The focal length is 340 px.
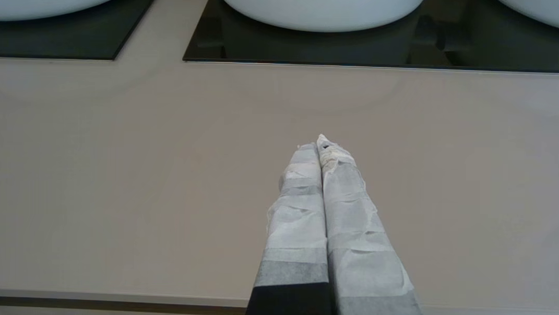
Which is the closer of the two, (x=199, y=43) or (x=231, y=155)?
(x=231, y=155)

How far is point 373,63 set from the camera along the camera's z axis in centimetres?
37.2

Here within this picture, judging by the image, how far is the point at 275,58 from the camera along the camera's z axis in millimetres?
384

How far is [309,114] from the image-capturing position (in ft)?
1.071

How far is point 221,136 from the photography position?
1.026 ft

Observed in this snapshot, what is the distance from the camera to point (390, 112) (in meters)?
0.324

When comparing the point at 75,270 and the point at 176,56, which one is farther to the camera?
the point at 176,56

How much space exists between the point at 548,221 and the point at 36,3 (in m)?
0.590

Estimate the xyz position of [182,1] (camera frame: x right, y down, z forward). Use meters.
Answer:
(-0.136, -0.219, 0.484)

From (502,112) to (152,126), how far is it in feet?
1.109

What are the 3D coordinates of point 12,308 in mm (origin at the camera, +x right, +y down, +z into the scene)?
(-176, 99, 223)

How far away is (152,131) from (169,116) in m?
0.023

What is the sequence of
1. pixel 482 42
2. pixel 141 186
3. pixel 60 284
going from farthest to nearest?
pixel 482 42 > pixel 141 186 > pixel 60 284

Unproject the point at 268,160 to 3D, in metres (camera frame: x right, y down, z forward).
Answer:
(-0.010, 0.003, 0.292)

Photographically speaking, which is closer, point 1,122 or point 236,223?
point 236,223

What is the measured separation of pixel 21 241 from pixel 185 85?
0.199m

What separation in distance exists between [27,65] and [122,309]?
12.91 inches

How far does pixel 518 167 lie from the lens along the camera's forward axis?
0.275m

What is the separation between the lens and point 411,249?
0.234m

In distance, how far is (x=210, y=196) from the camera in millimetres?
271

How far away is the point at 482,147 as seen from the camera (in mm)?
291

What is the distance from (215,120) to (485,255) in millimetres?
251

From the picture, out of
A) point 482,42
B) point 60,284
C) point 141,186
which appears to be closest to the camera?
point 60,284
